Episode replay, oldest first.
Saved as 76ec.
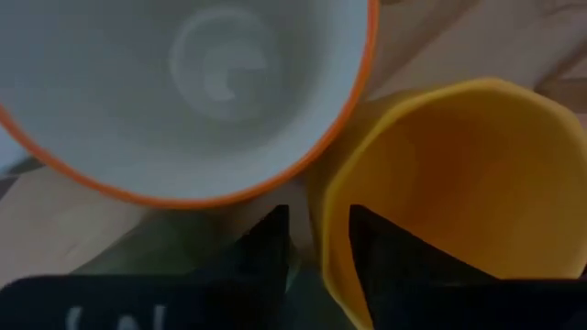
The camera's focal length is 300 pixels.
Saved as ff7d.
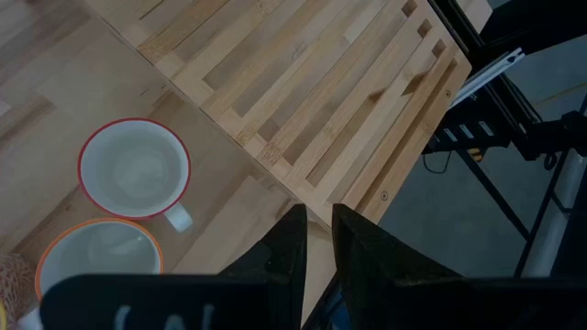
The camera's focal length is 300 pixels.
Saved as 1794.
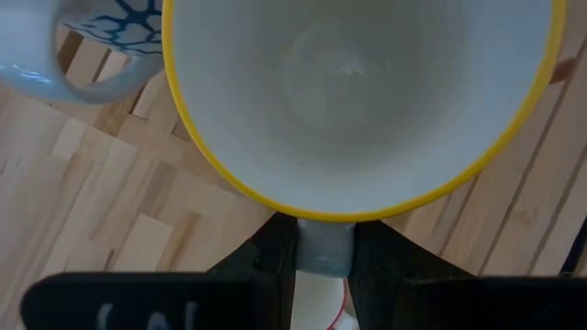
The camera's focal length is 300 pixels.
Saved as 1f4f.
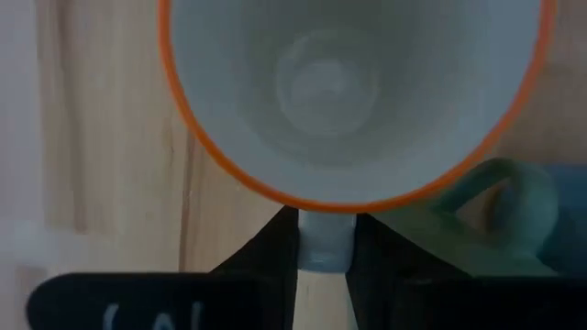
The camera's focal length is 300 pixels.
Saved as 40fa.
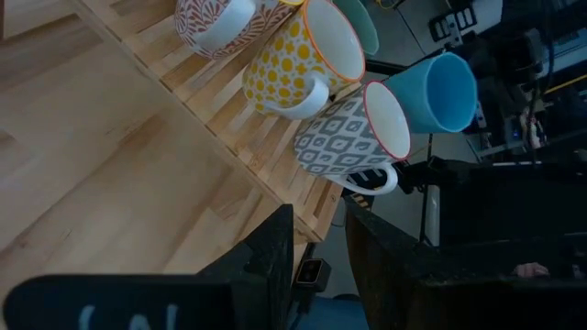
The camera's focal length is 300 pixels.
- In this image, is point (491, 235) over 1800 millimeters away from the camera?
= Yes
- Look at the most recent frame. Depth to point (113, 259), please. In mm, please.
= 331
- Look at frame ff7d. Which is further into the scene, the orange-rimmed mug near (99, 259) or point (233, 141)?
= orange-rimmed mug near (99, 259)
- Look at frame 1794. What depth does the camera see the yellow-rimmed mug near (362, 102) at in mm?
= 111
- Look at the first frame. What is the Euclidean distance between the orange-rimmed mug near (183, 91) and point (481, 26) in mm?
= 173
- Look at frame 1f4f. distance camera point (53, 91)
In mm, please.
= 178
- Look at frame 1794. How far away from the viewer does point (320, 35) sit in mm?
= 110
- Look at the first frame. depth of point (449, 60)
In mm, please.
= 173
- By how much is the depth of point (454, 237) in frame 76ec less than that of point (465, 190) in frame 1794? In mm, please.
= 40
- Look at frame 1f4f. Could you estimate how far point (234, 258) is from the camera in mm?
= 67
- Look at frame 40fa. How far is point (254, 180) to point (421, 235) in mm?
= 2909
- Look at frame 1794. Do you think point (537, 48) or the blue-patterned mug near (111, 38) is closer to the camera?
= point (537, 48)
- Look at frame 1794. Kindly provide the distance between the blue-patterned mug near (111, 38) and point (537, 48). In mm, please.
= 132
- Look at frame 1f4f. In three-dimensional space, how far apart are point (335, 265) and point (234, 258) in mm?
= 37
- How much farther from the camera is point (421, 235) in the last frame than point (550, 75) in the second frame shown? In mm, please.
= 769
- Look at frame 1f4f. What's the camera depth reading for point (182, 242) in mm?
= 193
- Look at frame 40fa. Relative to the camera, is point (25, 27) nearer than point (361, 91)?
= No
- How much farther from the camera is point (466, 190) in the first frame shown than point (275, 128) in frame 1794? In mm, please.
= 39
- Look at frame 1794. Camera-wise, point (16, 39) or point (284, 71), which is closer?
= point (16, 39)
